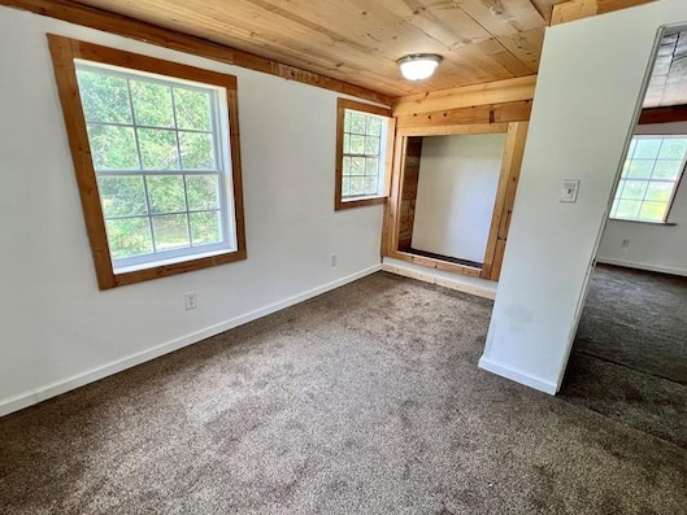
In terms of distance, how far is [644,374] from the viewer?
240 centimetres

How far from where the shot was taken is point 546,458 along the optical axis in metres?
1.63

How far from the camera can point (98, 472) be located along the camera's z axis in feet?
4.65

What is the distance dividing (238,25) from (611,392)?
3.34 meters

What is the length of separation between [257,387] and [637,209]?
6.02 m

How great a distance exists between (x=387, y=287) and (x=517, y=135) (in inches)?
80.2

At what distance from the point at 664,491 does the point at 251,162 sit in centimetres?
313

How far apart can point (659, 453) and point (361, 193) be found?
133 inches

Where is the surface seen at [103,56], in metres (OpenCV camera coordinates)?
(-1.35, -1.12, 1.83)

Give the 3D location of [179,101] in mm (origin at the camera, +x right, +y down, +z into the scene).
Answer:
(-1145, -1077, 2274)

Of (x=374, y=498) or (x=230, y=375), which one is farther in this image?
(x=230, y=375)

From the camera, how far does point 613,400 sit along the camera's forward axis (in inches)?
83.0

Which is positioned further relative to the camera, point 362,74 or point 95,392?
point 362,74

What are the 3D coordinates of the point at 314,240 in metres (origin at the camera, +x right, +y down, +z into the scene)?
(-0.31, -0.17, 3.45)

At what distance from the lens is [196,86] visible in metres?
2.32

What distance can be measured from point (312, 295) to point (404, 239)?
1793mm

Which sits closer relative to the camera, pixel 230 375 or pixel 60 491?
pixel 60 491

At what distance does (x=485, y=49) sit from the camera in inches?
93.9

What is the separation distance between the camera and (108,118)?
77.3 inches

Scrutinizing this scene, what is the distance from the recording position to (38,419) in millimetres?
1701

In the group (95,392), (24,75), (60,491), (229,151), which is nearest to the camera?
(60,491)

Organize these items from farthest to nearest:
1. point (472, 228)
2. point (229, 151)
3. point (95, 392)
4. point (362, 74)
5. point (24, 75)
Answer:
point (472, 228) > point (362, 74) > point (229, 151) > point (95, 392) > point (24, 75)

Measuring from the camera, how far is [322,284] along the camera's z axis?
12.1 feet
